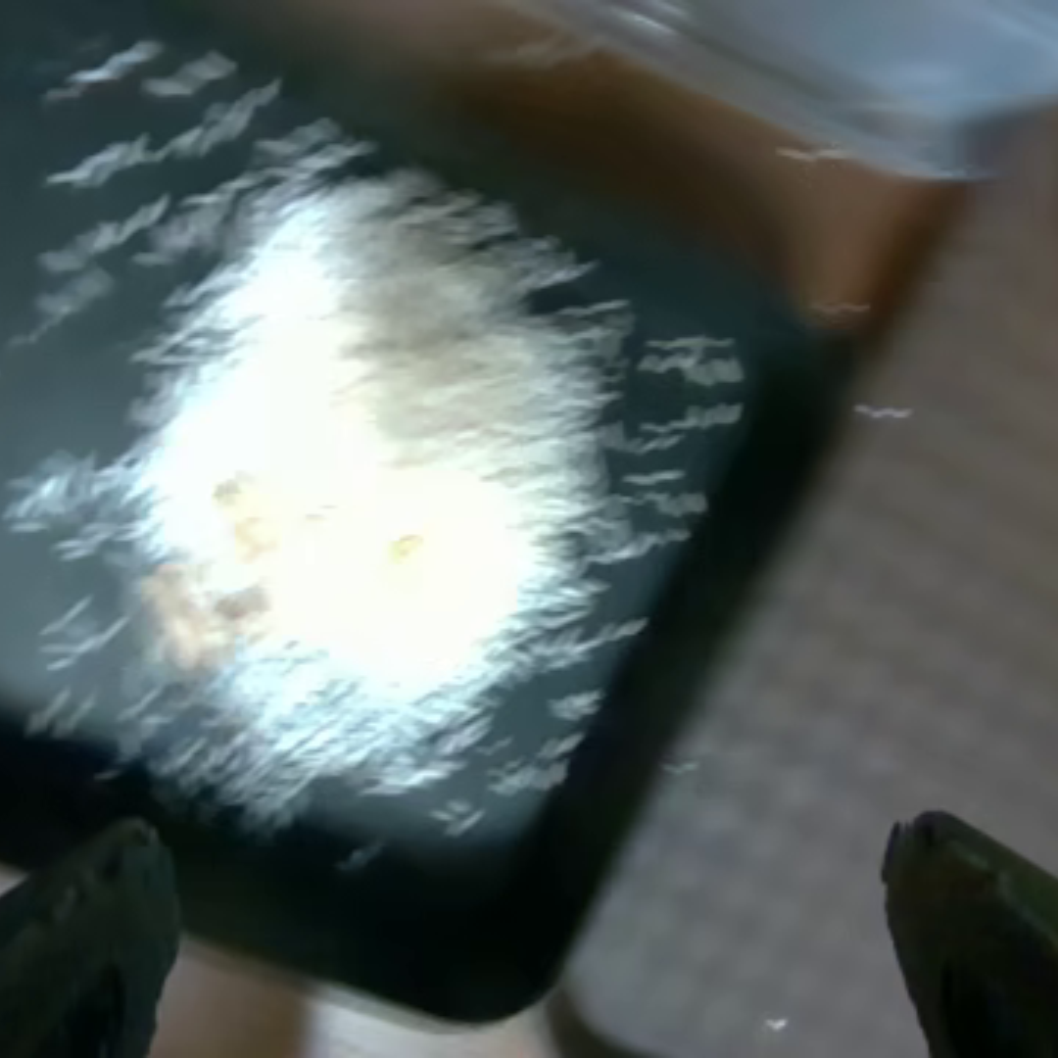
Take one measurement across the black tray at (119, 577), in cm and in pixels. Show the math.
True size: about 18.9 cm
Opposite edges: (18, 862), (302, 64)
Size in the image = sqrt((302 - 18)^2 + (862 - 64)^2) = 847 px
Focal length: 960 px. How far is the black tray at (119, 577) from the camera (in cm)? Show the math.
Distance = focal length * true size / size in the image = 960 * 18.9 / 847 = 21.4 cm
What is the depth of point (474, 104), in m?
0.223
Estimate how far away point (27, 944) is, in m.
0.068
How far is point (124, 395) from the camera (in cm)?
22.3
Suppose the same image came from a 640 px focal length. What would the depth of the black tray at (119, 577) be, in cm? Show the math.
Distance = focal length * true size / size in the image = 640 * 18.9 / 847 = 14.3 cm
